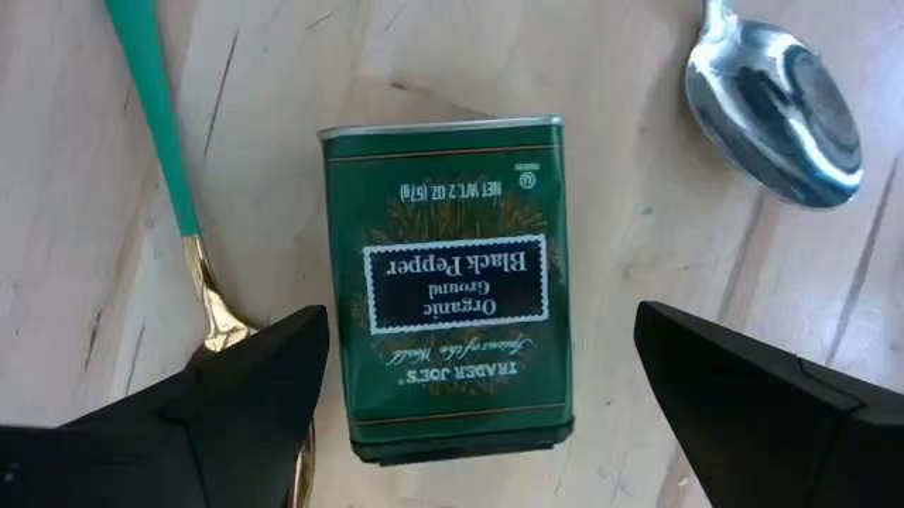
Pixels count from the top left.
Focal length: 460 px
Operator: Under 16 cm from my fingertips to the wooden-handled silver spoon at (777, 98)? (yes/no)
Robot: Yes
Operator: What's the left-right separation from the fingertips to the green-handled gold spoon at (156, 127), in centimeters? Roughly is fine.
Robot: Left: 9 cm
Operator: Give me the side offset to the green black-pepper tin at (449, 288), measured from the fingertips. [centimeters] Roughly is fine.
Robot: Left: 1 cm
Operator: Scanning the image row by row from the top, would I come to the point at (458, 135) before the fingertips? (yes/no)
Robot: Yes
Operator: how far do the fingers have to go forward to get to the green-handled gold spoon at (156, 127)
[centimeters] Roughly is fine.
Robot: 3 cm
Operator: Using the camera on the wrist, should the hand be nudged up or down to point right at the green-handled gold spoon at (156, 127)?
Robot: Up
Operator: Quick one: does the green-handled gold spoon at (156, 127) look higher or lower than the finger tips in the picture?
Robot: Higher
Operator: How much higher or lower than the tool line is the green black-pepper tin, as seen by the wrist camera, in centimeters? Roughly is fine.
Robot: Up: 1 cm
